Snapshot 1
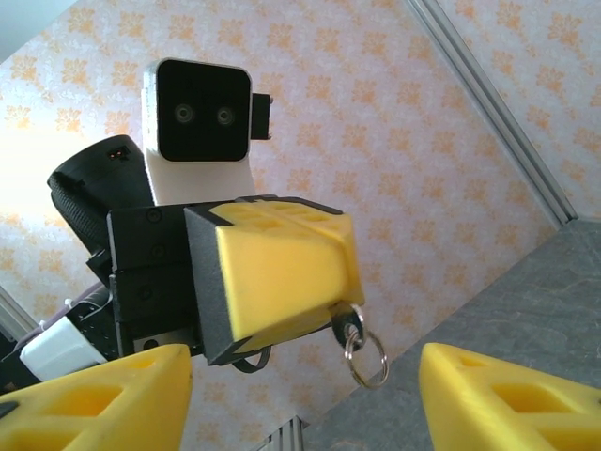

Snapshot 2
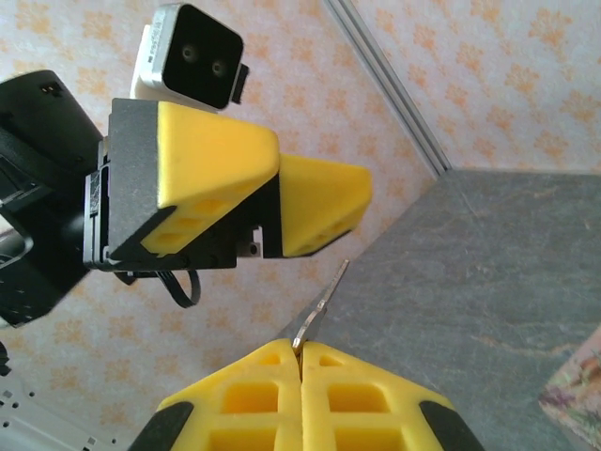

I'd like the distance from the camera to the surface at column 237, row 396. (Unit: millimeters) From where the picture was taken, the surface at column 237, row 396 is about 71 mm away.
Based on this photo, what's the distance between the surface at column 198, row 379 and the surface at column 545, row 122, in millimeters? The 3D distance between the surface at column 198, row 379 and the surface at column 545, row 122 comes to 817 mm.
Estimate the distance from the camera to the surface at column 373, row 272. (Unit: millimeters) The estimated depth of the surface at column 373, row 272 from the camera is 719 mm.
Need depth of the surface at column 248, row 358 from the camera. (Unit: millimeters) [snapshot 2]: Relative to the camera, the surface at column 248, row 358 sits at a depth of 81 mm.
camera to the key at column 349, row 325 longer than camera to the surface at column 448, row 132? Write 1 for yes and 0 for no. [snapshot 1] 0
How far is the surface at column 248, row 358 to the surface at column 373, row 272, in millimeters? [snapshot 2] From the surface at column 248, row 358 to the surface at column 373, row 272 it is 658 mm.
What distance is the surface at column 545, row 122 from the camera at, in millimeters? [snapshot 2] The surface at column 545, row 122 sits 583 mm from the camera.
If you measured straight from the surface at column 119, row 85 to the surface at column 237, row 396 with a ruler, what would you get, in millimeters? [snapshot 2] Going straight from the surface at column 119, row 85 to the surface at column 237, row 396 covers 724 mm.
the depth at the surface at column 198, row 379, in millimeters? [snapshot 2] Relative to the camera, the surface at column 198, row 379 sits at a depth of 789 mm.
